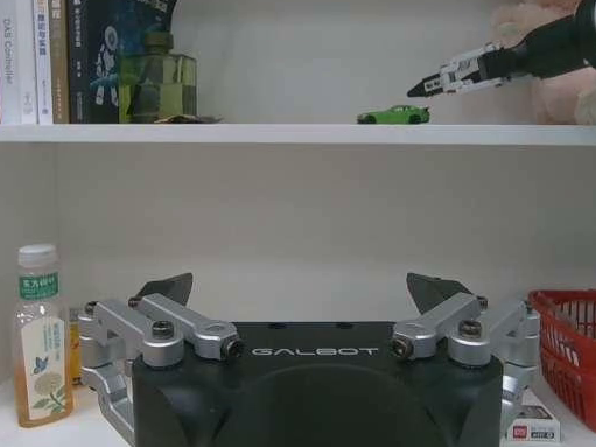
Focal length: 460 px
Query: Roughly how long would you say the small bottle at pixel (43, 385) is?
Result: 207 mm
